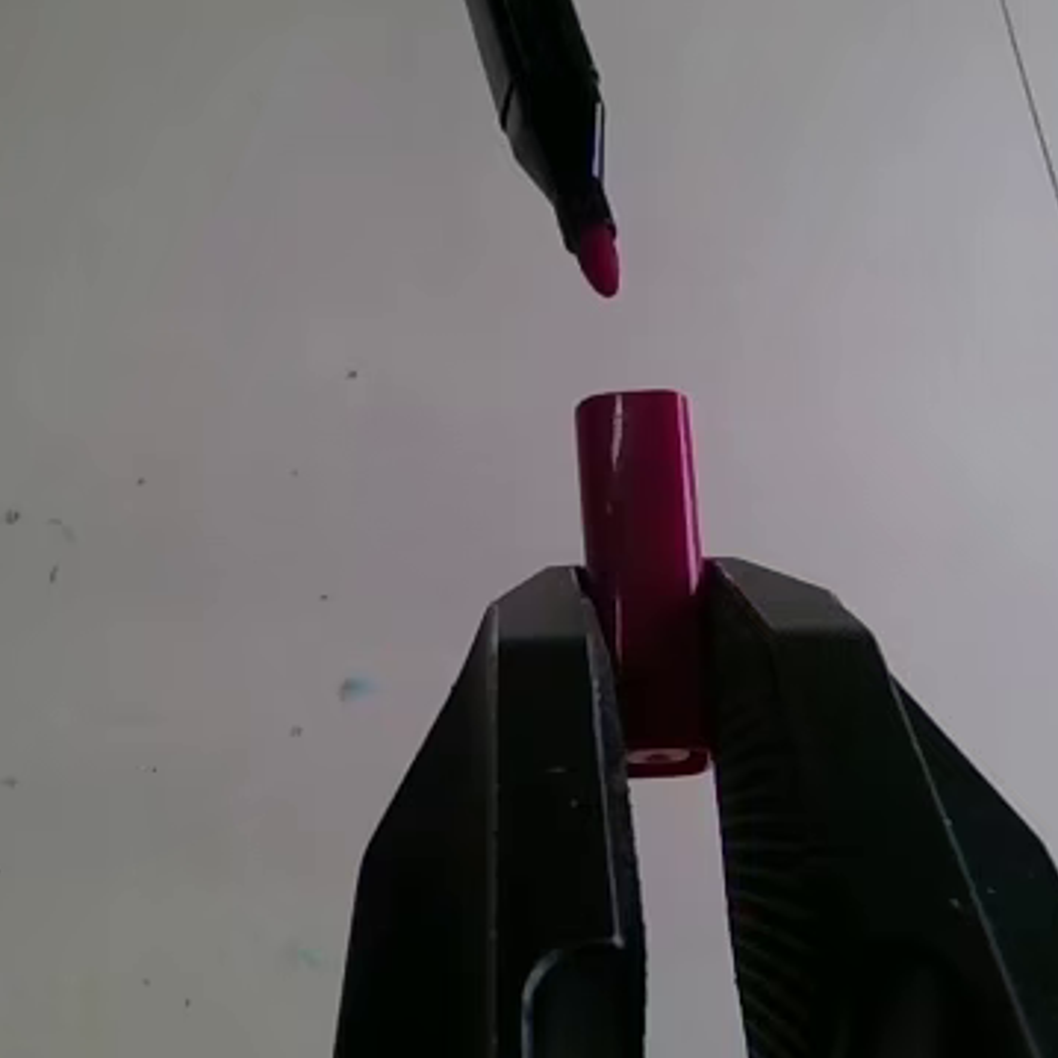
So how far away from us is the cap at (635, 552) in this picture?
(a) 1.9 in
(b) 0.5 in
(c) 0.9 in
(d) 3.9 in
(d) 3.9 in
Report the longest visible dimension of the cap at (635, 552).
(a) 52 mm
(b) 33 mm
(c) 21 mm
(b) 33 mm
